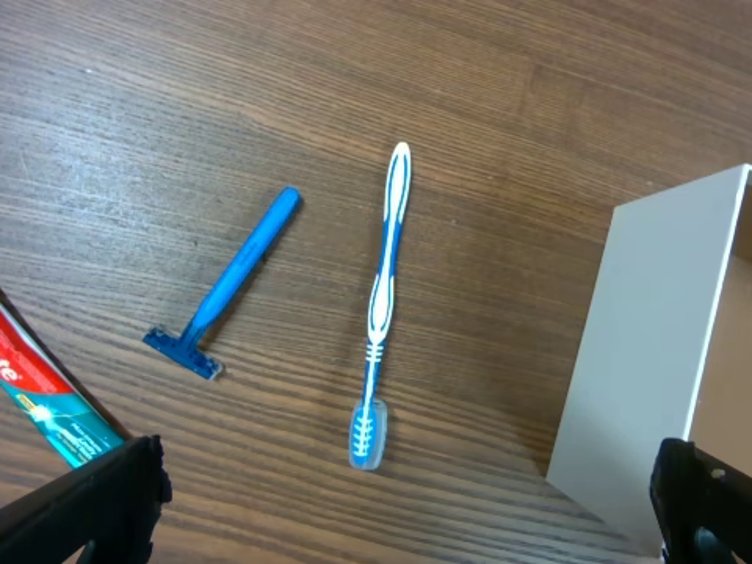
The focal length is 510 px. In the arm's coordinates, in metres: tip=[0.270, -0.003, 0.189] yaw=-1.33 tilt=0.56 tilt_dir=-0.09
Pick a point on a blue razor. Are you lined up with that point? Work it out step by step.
Blue razor: pixel (179, 347)
Spot straight below the gripper: (339, 366)
Error right in the picture ≈ -0.084 m
Error up in the picture ≈ 0.013 m
Picture right, in the arm's axes = (cos(yaw), sin(yaw)) = (cos(-1.33), sin(-1.33)) = (0.238, -0.971)
Picture up, in the arm's axes = (-sin(yaw), cos(yaw)) = (0.971, 0.238)
Move = error right × picture right + error up × picture up = -0.084 × (0.238, -0.971) + 0.013 × (0.971, 0.238) = (-0.007, 0.085) m
New position = tip + move = (0.270, -0.003) + (-0.007, 0.085) = (0.263, 0.082) m
Length of the move = √((-0.007)² + 0.085²) = 0.085 m
Lined up (within 0.02 m)? 0.085 ≥ 0.02, so no
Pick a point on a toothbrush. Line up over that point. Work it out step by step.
Toothbrush: pixel (367, 433)
Spot straight below the gripper: (339, 366)
Error right in the picture ≈ 0.014 m
Error up in the picture ≈ -0.034 m
Picture right, in the arm's axes = (cos(yaw), sin(yaw)) = (cos(-1.33), sin(-1.33)) = (0.238, -0.971)
Picture up, in the arm's axes = (-sin(yaw), cos(yaw)) = (0.971, 0.238)
Move = error right × picture right + error up × picture up = 0.014 × (0.238, -0.971) + (-0.034) × (0.971, 0.238) = (-0.030, -0.022) m
New position = tip + move = (0.270, -0.003) + (-0.030, -0.022) = (0.240, -0.025) m
Length of the move = √((-0.030)² + (-0.022)²) = 0.037 m
Lined up before moving (within 0.02 m)? 0.037 ≥ 0.02, so no
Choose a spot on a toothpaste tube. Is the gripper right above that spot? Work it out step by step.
Toothpaste tube: pixel (74, 428)
Spot straight below the gripper: (339, 366)
Error right in the picture ≈ -0.133 m
Error up in the picture ≈ -0.028 m
Picture right, in the arm's axes = (cos(yaw), sin(yaw)) = (cos(-1.33), sin(-1.33)) = (0.238, -0.971)
Picture up, in the arm's axes = (-sin(yaw), cos(yaw)) = (0.971, 0.238)
Move = error right × picture right + error up × picture up = -0.133 × (0.238, -0.971) + (-0.028) × (0.971, 0.238) = (-0.059, 0.122) m
New position = tip + move = (0.270, -0.003) + (-0.059, 0.122) = (0.211, 0.119) m
Length of the move = √((-0.059)² + 0.122²) = 0.136 m
Lined up (within 0.02 m)? 0.136 ≥ 0.02, so no
